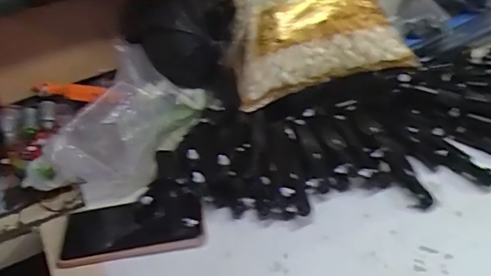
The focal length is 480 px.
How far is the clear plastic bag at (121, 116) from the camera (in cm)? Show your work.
Edge pixels: (141, 46), (37, 189)
True span ≈ 22.7 cm
Span in pixels = √((141 − 37)² + (189 − 46)²) = 177 px
Depth = focal length × true span / span in pixels = 480 × 22.7 / 177 = 61.6 cm
